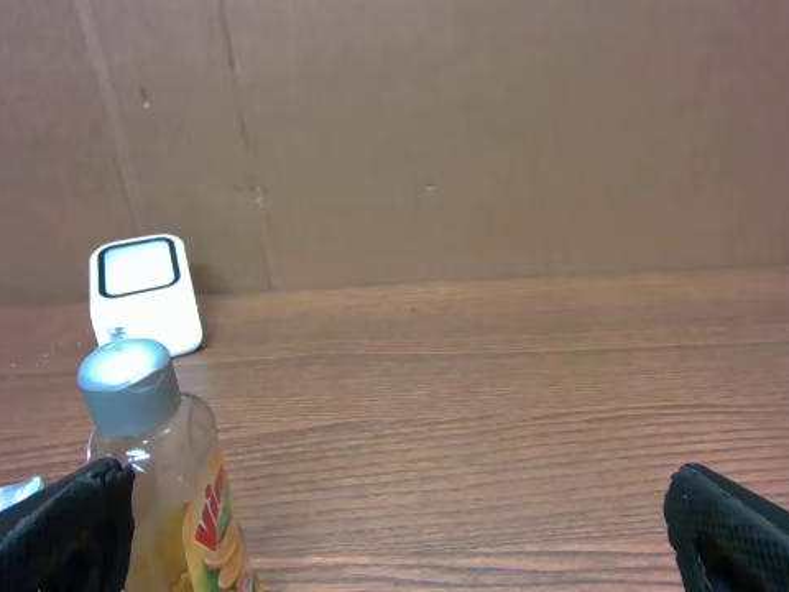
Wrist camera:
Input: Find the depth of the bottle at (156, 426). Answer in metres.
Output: 0.189m
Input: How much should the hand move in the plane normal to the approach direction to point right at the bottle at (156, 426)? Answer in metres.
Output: 0.092m left / 0.051m down
